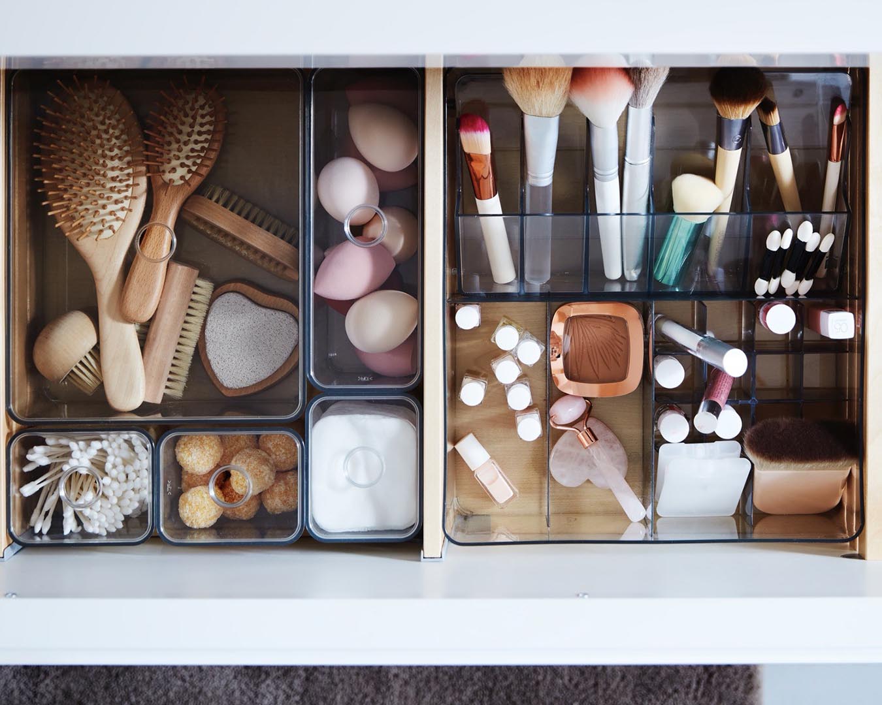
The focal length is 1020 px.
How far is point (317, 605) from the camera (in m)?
0.635
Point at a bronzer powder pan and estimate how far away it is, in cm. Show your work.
Position in the image: (596, 349)
Opposite edges: (589, 395), (604, 303)
Size in pixels = sqrt((604 - 589)**2 + (395 - 303)**2) = 93 px
Real size ~ 6.8 cm
Distance = focal length * real size / size in pixels = 1020 * 6.8 / 93 = 74.6 cm
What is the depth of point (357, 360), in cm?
72.0
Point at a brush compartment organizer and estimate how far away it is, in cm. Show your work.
Position in the image: (673, 156)
Opposite edges: (454, 209), (846, 178)
Size in pixels = sqrt((846 - 454)**2 + (209 - 178)**2) = 393 px
Real size ~ 26.9 cm
Distance = focal length * real size / size in pixels = 1020 * 26.9 / 393 = 69.8 cm
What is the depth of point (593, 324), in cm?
73.9
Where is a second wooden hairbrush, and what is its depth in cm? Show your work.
Position in the image: (172, 183)
Opposite edges: (133, 321), (200, 85)
Size in pixels = sqrt((200 - 133)**2 + (321 - 85)**2) = 245 px
Real size ~ 17.3 cm
Distance = focal length * real size / size in pixels = 1020 * 17.3 / 245 = 72.0 cm
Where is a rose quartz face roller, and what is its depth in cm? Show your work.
Position in the image: (590, 454)
Opposite edges: (554, 403), (637, 521)
Size in pixels = sqrt((637 - 554)**2 + (521 - 403)**2) = 144 px
Real size ~ 10.8 cm
Distance = focal length * real size / size in pixels = 1020 * 10.8 / 144 = 76.5 cm
